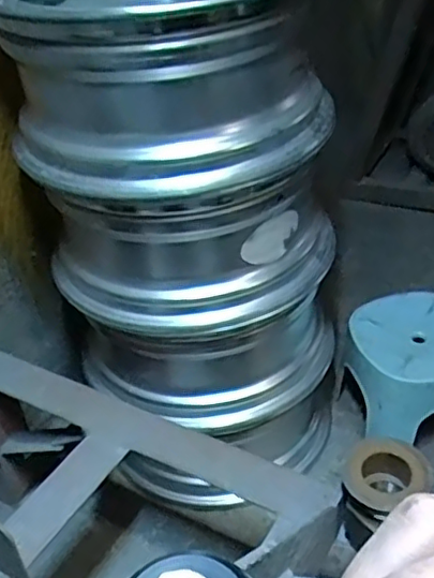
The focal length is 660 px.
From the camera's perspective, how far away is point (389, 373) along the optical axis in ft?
3.35

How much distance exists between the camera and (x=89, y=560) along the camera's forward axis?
1.03m

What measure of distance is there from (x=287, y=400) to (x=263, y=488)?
264 millimetres

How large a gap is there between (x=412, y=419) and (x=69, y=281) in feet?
1.85

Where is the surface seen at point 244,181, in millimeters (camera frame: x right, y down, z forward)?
(31, -120, 747)

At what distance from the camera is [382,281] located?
1.46m

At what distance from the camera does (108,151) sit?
76.0 centimetres

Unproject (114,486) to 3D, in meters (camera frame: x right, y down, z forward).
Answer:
(-0.174, 0.335, 1.126)

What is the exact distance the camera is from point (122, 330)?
89.0cm

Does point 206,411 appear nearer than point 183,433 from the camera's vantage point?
No

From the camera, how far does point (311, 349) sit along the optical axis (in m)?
1.04

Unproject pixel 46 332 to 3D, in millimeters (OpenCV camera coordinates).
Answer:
(-295, 76, 1160)

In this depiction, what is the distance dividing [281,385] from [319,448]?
18.9cm

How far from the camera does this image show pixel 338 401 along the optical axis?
1.19 m

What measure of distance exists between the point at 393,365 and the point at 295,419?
0.22 meters

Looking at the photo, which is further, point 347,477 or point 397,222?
point 397,222

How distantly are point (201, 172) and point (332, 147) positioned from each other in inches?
35.24

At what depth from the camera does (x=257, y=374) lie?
1005 millimetres

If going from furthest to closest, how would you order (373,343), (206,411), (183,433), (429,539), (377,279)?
1. (377,279)
2. (373,343)
3. (206,411)
4. (183,433)
5. (429,539)

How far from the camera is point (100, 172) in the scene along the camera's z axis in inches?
30.19

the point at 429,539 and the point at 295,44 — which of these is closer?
the point at 429,539

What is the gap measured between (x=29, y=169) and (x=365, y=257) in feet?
2.98

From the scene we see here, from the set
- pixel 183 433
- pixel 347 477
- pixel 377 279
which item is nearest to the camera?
pixel 347 477
